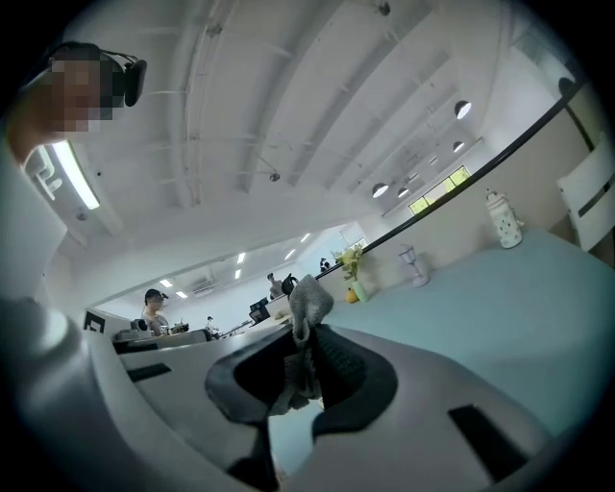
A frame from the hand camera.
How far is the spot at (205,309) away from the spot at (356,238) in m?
About 5.99 m
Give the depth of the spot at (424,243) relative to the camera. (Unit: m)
About 0.55 m
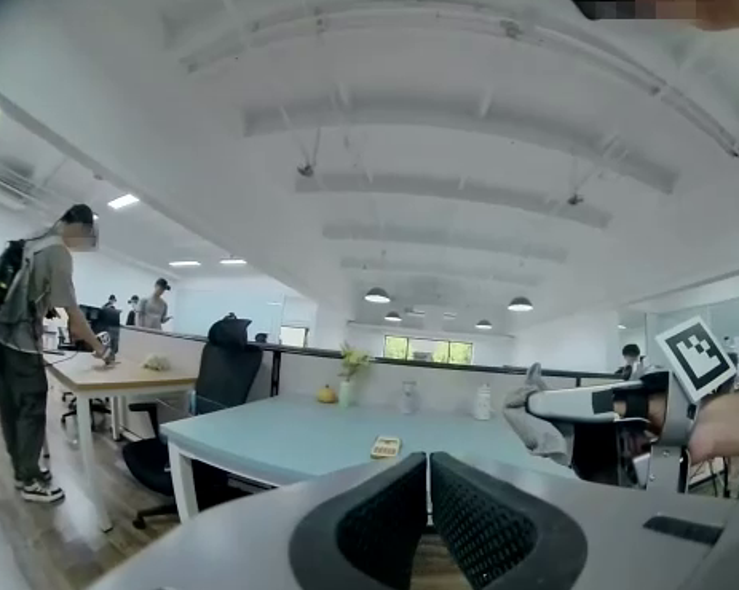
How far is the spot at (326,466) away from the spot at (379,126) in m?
About 3.29 m
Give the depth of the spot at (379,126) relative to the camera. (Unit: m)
About 2.71 m
